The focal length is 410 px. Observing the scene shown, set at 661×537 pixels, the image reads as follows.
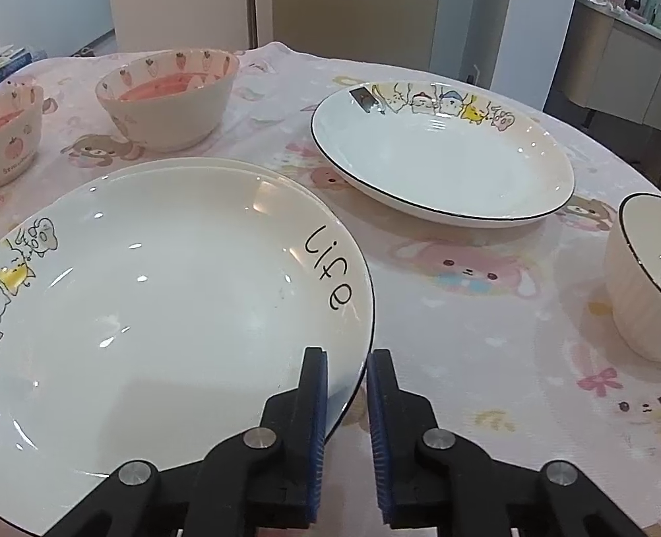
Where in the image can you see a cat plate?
(441,159)

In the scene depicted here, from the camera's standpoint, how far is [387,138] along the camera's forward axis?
327 mm

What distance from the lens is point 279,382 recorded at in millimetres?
159

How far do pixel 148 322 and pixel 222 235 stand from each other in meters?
0.060

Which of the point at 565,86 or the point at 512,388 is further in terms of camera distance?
the point at 565,86

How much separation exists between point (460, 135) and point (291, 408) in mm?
315

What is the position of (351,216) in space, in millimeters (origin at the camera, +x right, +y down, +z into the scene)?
(14, -33, 257)

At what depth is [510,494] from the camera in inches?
2.47

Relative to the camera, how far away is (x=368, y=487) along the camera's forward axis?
147 mm

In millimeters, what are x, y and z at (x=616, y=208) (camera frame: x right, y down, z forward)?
(247, -50, 285)

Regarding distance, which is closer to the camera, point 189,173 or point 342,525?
point 342,525

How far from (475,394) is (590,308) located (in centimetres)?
10.5

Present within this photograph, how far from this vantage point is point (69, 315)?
0.175 meters

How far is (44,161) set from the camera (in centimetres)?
29.7

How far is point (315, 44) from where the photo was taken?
1160 millimetres

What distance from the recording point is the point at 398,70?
0.444 meters

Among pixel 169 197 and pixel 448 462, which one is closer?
pixel 448 462
